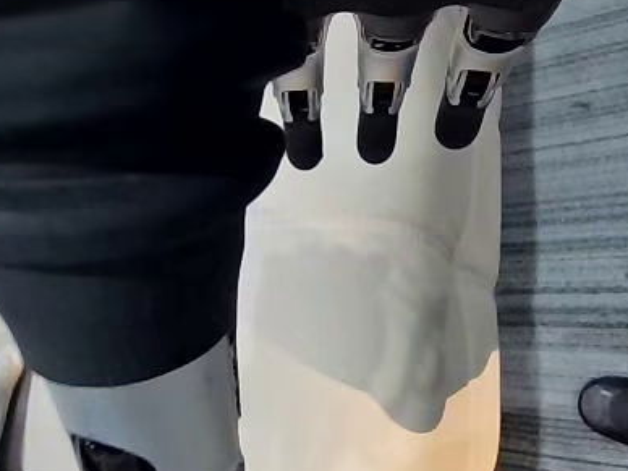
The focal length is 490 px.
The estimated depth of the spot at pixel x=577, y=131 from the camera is 0.627 m.
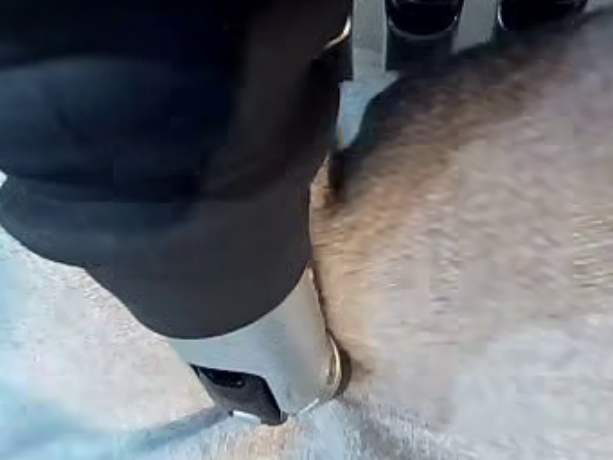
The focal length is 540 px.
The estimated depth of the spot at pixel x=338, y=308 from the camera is 0.091 m.
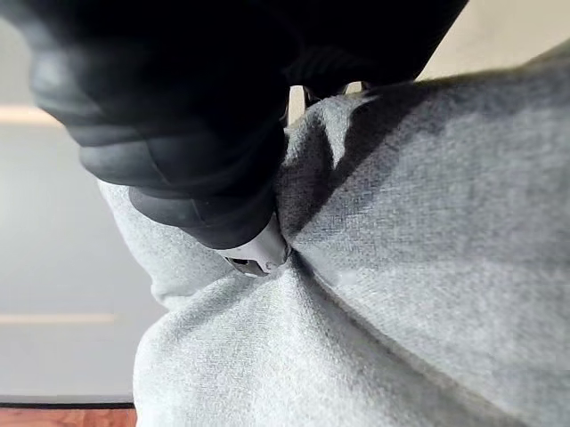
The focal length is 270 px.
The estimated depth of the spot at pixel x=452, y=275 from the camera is 0.059 m.
